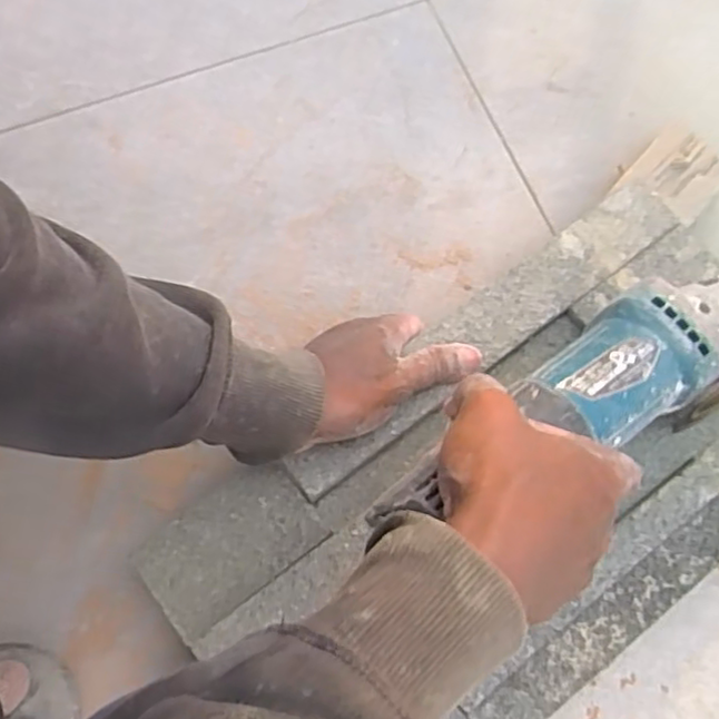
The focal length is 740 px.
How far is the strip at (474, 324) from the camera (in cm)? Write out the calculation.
Opposite edges: (292, 478), (658, 195)
True size ≈ 28.0 cm
Size in pixels = √((658 − 292)² + (478 − 195)²) = 463 px
Distance from the camera = focal length × true size / size in pixels = 740 × 28.0 / 463 = 44.8 cm
